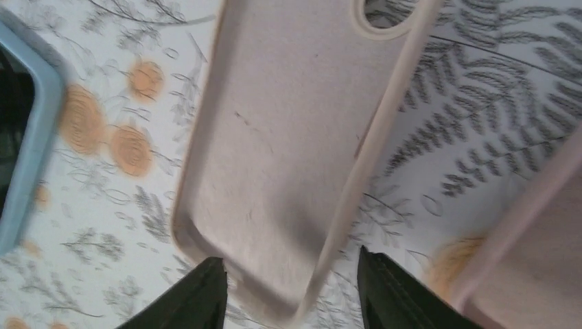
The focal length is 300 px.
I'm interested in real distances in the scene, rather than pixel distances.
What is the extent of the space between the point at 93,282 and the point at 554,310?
24.1 centimetres

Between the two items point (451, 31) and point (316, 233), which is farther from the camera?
point (316, 233)

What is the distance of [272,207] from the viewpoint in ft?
0.44

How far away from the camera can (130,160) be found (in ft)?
0.52

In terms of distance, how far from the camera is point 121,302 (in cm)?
18.6

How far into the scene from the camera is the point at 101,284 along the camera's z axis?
0.19 meters

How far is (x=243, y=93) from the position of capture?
0.13 meters

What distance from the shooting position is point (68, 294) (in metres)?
0.20

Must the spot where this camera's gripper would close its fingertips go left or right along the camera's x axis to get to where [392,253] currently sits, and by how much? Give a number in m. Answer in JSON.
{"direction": "right", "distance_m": 0.039}

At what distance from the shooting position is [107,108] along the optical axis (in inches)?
6.25

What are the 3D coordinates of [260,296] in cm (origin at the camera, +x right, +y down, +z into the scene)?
(-1.6, 6.5, 14.6)

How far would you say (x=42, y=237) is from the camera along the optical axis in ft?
0.66

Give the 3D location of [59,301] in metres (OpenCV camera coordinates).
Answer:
(-0.167, 0.096, 0.209)

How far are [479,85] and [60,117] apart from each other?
0.701ft

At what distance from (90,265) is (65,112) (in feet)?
0.32

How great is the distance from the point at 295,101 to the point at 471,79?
0.209 ft

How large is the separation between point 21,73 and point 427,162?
0.691ft

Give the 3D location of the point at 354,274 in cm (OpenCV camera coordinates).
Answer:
(2.7, 4.6, 12.7)

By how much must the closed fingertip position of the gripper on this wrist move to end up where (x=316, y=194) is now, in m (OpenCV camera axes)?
(0.008, -0.022, 0.031)

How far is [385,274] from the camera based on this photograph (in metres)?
0.08

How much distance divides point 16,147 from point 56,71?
53mm

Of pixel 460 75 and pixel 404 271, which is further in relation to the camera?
pixel 460 75

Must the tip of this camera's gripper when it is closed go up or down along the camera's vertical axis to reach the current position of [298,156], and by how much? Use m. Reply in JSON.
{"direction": "up", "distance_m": 0.038}

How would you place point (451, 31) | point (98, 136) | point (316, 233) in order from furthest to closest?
1. point (98, 136)
2. point (316, 233)
3. point (451, 31)

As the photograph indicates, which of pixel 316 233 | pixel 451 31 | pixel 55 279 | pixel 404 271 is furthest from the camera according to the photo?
pixel 55 279

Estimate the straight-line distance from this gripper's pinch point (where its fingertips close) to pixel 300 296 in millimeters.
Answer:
51

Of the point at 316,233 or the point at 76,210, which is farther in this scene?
the point at 76,210
